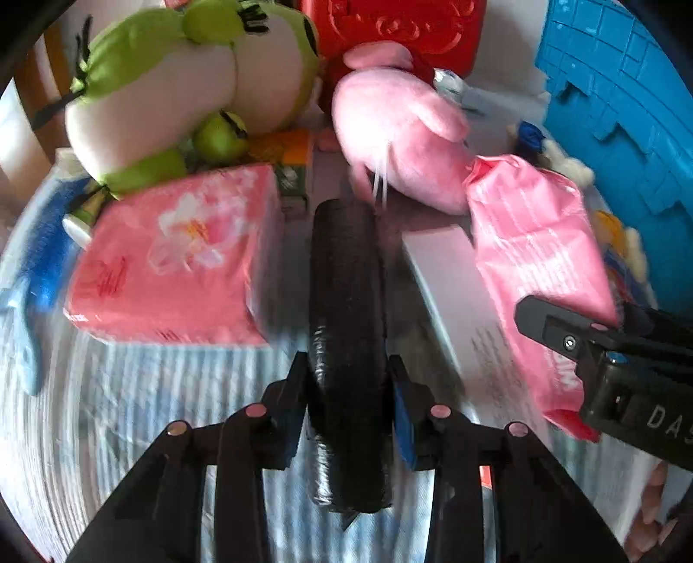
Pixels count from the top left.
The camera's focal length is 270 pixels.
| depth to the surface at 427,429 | 71 millimetres. |
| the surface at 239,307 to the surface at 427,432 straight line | 79 millimetres. |
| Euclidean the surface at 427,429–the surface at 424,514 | 69 millimetres. |
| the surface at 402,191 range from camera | 149 millimetres. |
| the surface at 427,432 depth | 71 millimetres. |
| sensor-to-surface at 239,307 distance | 95 millimetres. |
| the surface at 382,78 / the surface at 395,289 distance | 123 millimetres. |
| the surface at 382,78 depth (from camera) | 113 millimetres. |
